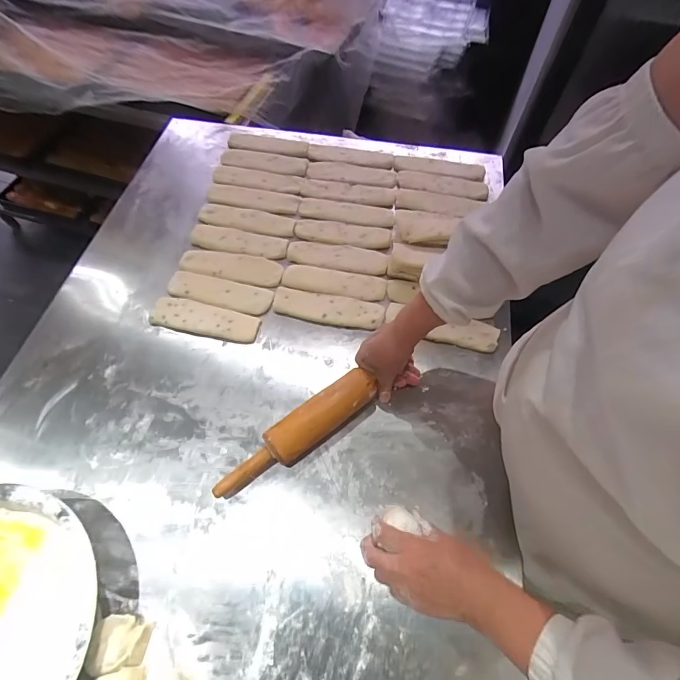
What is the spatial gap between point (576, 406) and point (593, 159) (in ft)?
0.611

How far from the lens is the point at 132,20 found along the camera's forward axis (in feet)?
3.644

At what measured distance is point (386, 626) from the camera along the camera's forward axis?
43.9cm

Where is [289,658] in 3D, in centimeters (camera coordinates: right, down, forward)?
(-5.8, 36.7, 42.5)

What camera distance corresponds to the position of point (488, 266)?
0.382m

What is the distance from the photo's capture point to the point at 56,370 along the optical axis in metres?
0.613

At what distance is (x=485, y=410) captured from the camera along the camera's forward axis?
1.842 feet

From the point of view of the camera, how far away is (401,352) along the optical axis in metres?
0.499

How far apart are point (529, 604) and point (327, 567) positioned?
228 mm

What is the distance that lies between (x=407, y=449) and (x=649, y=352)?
38.1 centimetres

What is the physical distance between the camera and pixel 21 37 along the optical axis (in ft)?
3.696

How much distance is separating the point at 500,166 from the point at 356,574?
844 mm

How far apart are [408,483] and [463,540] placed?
0.312 ft

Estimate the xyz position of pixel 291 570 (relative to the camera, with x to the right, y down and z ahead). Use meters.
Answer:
(-0.060, 0.287, 0.460)

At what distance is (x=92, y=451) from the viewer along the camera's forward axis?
54.3 cm

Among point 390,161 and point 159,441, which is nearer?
point 159,441

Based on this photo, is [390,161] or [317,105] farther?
[317,105]

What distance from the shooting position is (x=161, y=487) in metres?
0.511

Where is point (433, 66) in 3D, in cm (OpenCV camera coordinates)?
(27.1, -79.5, 107.4)

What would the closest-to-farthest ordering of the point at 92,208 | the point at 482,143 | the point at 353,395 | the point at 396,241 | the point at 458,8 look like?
the point at 353,395, the point at 396,241, the point at 458,8, the point at 482,143, the point at 92,208

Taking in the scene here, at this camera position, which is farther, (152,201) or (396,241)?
(152,201)

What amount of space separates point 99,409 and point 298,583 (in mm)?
395

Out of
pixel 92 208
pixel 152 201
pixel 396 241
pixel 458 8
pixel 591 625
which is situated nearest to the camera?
pixel 591 625
